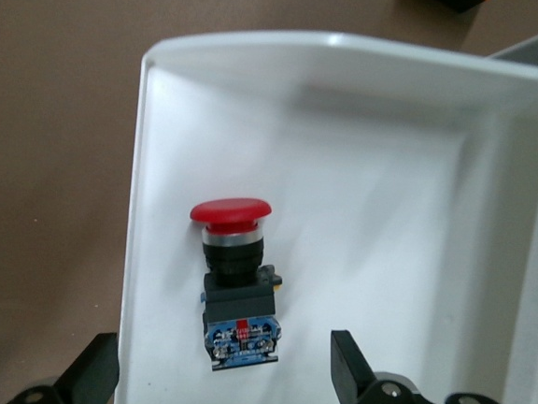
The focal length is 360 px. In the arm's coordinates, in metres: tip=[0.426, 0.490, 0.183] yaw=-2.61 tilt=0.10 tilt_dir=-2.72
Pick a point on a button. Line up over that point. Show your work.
Button: pixel (234, 280)
Where the gripper would land: (221, 312)
Gap right in the picture ≈ 0.007 m
Gap up in the picture ≈ 0.017 m
Picture right, in the arm's axes = (cos(yaw), sin(yaw)) = (cos(-2.61), sin(-2.61)) = (-0.862, -0.507)
Picture up, in the arm's axes = (-sin(yaw), cos(yaw)) = (0.507, -0.862)
Move = gap right × picture right + gap up × picture up = 0.007 × (-0.862, -0.507) + 0.017 × (0.507, -0.862) = (0.003, -0.018) m
Target = tip + move = (0.426, 0.490) + (0.003, -0.018) = (0.429, 0.472) m
Distance to move = √(0.003² + (-0.018)²) = 0.018 m
Already lined up (within 0.02 m)? 0.018 < 0.02, so yes
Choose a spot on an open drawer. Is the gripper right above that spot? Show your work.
Open drawer: pixel (162, 167)
Where the gripper would land: (221, 312)
Gap right in the picture ≈ -0.030 m
Gap up in the picture ≈ 0.076 m
Picture right, in the arm's axes = (cos(yaw), sin(yaw)) = (cos(-2.61), sin(-2.61)) = (-0.862, -0.507)
Picture up, in the arm's axes = (-sin(yaw), cos(yaw)) = (0.507, -0.862)
Move = gap right × picture right + gap up × picture up = -0.030 × (-0.862, -0.507) + 0.076 × (0.507, -0.862) = (0.064, -0.050) m
Target = tip + move = (0.426, 0.490) + (0.064, -0.050) = (0.490, 0.440) m
Distance to move = √(0.064² + (-0.050)²) = 0.081 m
Lined up (within 0.02 m)? 0.081 ≥ 0.02, so no
